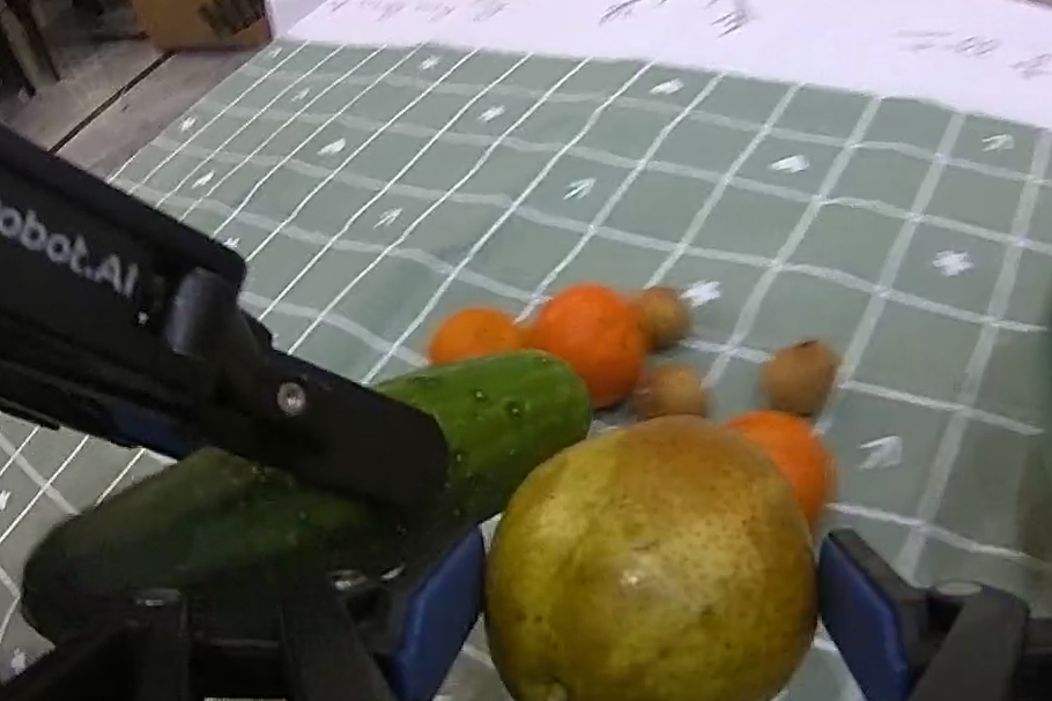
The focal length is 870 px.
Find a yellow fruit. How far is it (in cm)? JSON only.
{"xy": [651, 568], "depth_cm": 11.3}
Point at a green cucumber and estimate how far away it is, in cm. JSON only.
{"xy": [220, 527], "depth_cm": 13.4}
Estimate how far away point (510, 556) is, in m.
0.12
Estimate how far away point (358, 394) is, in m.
0.13
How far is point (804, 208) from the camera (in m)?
0.39
